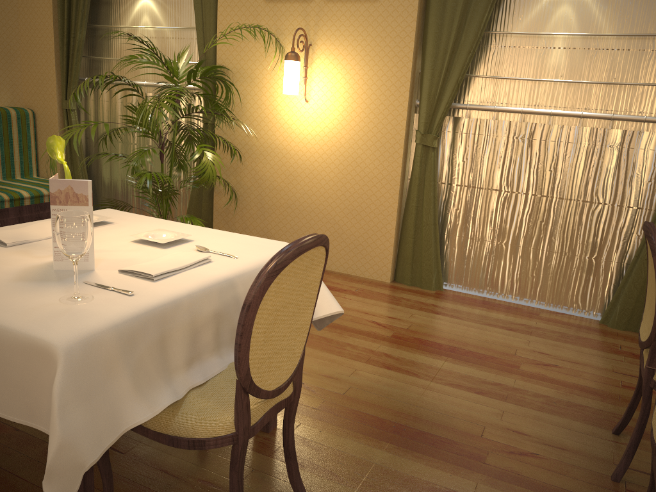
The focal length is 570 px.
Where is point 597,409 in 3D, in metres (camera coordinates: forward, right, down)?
(2.64, 1.25, 0.76)

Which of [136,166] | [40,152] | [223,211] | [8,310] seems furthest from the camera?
[40,152]

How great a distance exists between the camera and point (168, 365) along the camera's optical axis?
5.07 feet

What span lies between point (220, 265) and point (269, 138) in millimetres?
2814

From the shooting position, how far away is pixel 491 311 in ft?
12.6

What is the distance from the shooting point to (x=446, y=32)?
379cm

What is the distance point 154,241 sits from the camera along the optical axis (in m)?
2.01

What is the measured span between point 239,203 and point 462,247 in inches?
73.2

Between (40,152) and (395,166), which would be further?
(40,152)

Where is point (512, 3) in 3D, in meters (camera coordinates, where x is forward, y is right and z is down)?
(3.77, 1.23, -1.61)

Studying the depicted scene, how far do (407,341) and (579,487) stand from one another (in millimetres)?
1308

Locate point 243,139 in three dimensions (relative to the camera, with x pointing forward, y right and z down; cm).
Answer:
(463, -69, -86)

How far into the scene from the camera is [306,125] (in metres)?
4.35

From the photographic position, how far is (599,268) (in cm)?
381

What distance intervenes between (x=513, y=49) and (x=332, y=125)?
53.4 inches

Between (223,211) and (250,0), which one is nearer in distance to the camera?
(250,0)

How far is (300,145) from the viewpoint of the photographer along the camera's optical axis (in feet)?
14.5

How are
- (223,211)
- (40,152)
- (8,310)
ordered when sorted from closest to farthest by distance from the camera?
(8,310), (223,211), (40,152)

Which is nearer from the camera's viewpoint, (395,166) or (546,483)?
(546,483)

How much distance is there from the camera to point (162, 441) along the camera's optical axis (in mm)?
1539

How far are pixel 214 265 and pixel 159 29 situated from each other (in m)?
3.94

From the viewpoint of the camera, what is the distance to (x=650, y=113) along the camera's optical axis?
11.7ft

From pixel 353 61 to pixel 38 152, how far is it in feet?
11.5
